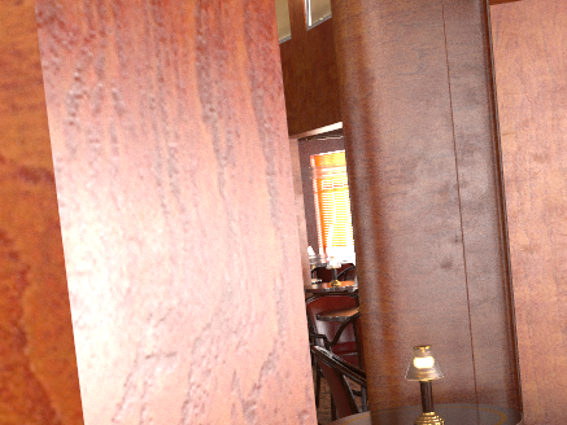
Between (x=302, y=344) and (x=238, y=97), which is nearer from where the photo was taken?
(x=238, y=97)

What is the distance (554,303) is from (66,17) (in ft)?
11.1

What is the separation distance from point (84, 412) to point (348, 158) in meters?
3.79

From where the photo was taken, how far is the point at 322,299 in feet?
27.3

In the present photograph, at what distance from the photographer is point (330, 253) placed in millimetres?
10813

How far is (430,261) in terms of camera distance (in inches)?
172

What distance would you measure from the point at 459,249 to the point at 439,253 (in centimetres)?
8

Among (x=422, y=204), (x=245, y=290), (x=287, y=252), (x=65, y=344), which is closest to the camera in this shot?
(x=65, y=344)

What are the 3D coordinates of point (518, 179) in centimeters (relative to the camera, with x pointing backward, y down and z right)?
(-398, -11, 78)

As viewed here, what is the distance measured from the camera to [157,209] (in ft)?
2.84

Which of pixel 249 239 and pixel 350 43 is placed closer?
pixel 249 239

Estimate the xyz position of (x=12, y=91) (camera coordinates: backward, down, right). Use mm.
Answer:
(-775, -82, -183)

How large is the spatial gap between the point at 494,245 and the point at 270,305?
11.2 feet

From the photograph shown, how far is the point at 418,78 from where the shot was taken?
4.36 m

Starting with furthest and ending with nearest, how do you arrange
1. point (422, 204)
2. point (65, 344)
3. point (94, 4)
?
point (422, 204), point (94, 4), point (65, 344)

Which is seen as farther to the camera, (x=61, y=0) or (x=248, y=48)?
(x=248, y=48)

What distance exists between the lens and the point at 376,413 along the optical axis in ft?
13.0

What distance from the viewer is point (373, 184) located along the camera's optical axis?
4.42 m

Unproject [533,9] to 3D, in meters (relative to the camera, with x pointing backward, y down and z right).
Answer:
(-3.96, -0.66, 0.81)

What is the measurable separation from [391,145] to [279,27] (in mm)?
5908

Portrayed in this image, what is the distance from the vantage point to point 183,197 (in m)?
0.90

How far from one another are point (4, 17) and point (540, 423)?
11.4 feet

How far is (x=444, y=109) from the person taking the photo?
435 centimetres
